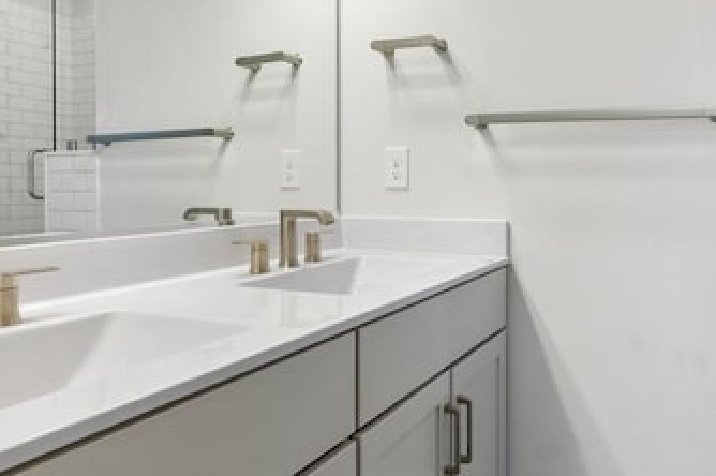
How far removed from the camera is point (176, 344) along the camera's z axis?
1.05 m

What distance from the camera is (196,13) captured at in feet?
5.13

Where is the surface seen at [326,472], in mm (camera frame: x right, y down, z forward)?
(-38, 336, 966)

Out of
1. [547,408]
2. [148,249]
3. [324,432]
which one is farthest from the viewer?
[547,408]

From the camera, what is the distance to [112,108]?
4.44ft

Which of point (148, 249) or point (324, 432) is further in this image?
point (148, 249)

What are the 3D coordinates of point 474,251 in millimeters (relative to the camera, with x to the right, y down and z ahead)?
(322, 35, 1695)

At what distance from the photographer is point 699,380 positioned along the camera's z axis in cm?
145

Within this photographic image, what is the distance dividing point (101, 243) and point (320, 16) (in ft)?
3.13

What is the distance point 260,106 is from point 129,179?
0.46 meters

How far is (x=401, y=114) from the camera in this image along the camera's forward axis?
5.93 feet

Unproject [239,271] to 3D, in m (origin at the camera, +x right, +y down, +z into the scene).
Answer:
(-0.27, 0.07, 1.57)

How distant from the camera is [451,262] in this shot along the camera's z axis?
64.1 inches

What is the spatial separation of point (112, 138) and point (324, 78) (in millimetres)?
711

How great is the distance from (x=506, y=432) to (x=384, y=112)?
95 cm

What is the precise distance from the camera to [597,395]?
5.19 feet

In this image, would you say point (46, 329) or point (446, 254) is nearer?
point (46, 329)

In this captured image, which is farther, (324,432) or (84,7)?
(84,7)

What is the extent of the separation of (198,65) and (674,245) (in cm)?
124

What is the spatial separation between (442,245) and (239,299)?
2.37 feet

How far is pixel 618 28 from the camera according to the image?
1.47 meters

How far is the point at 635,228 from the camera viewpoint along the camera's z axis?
1.49 metres

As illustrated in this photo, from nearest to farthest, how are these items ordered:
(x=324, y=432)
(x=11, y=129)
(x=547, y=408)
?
(x=324, y=432) → (x=11, y=129) → (x=547, y=408)
